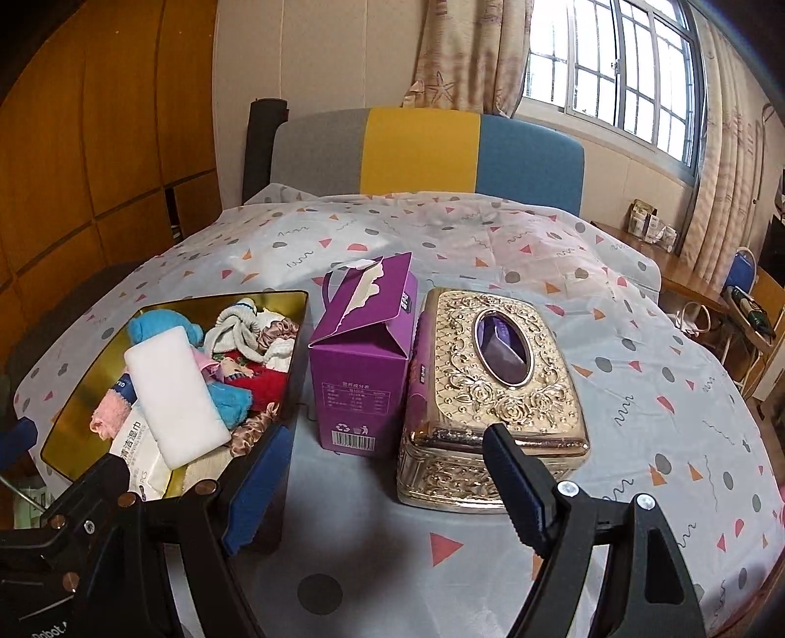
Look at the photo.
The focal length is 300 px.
Prompt: What would a ruler say the purple box at (361,342) is, lengthwise?
Response: 6.0 inches

Prompt: Looking at the purple box at (361,342), how wide is it?
Response: 2.3 inches

Prompt: What's the distance between the white sponge block at (184,419) and the ornate silver box at (486,362)?
Response: 8.5 inches

Prompt: Could you figure out which of the white sponge block at (184,419) and the blue plush doll at (153,322) is farther away?
Response: the blue plush doll

Prompt: depth from camera for the ornate silver box at (486,362)
Response: 7.6 inches

